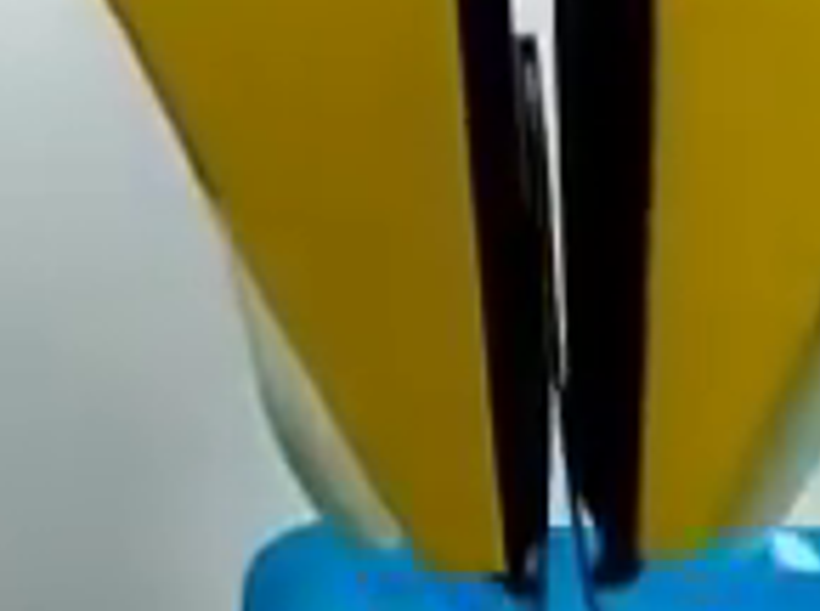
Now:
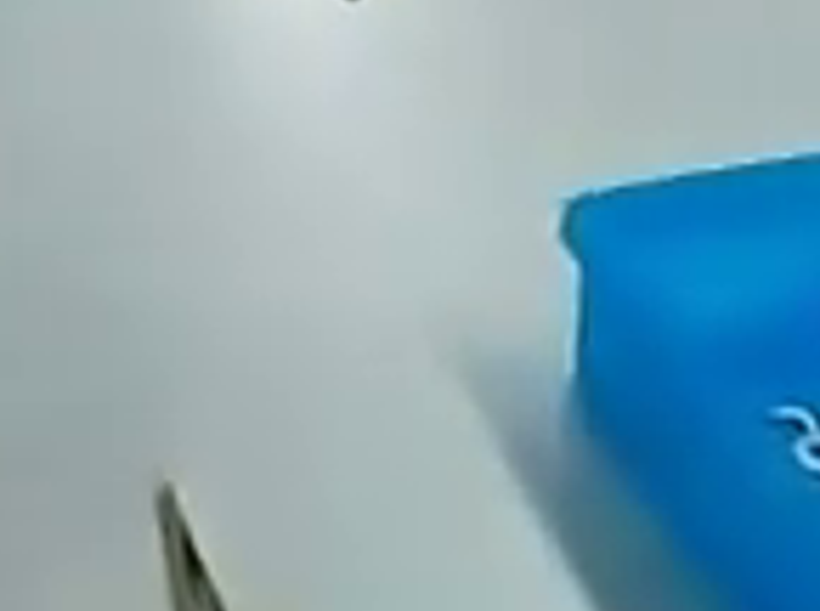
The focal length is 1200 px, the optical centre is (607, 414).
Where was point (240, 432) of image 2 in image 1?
out of view
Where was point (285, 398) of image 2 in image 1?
out of view
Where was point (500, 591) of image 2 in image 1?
out of view
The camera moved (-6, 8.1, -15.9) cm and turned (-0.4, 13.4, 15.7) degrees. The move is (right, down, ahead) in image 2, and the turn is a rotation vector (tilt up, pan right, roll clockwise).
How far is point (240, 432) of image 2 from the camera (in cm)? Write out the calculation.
In image 1: out of view, so can't triangulate
Estimated depth ~ 30.3 cm
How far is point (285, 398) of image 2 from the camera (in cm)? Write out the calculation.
In image 1: out of view, so can't triangulate
Estimated depth ~ 31.5 cm
